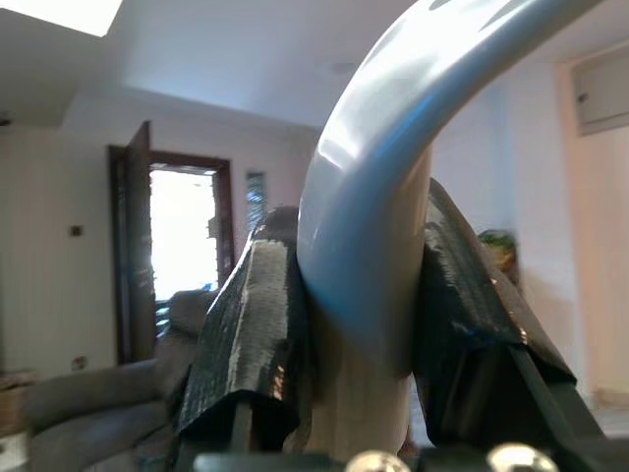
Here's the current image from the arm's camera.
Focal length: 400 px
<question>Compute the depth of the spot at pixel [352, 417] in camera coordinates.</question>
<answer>73 mm</answer>
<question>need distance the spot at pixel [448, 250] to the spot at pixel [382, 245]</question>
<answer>11 mm</answer>
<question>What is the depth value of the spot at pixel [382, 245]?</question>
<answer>59 mm</answer>
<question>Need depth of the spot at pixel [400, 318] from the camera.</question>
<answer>65 mm</answer>
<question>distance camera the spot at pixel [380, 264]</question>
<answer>61 mm</answer>
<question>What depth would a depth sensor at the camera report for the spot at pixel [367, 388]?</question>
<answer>70 mm</answer>
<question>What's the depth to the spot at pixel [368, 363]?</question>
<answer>68 mm</answer>
